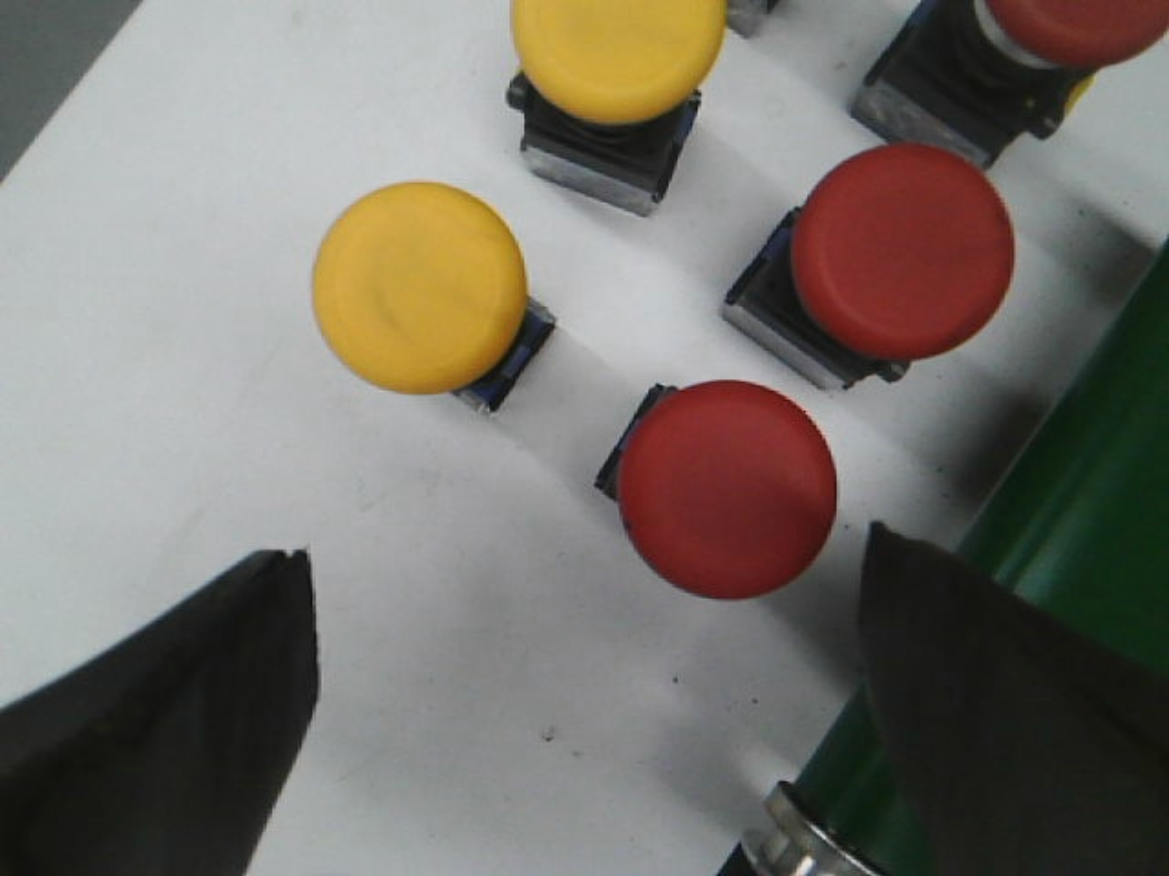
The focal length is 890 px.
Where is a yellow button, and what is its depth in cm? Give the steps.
Pixel: (419, 287)
Opposite edges: (313, 288), (526, 288)
Apparent size = 526 - 313 = 213 px
True size ≈ 3.8 cm
Depth = focal length × true size / apparent size = 890 × 3.8 / 213 = 15.9 cm
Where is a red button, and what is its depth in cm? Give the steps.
Pixel: (727, 488)
Opposite edges: (631, 429), (821, 549)
Apparent size = √((821 - 631)² + (549 - 429)²) = 225 px
True size ≈ 3.9 cm
Depth = focal length × true size / apparent size = 890 × 3.9 / 225 = 15.4 cm
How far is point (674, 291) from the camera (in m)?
0.232
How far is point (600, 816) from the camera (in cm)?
22.5
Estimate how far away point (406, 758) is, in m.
0.226
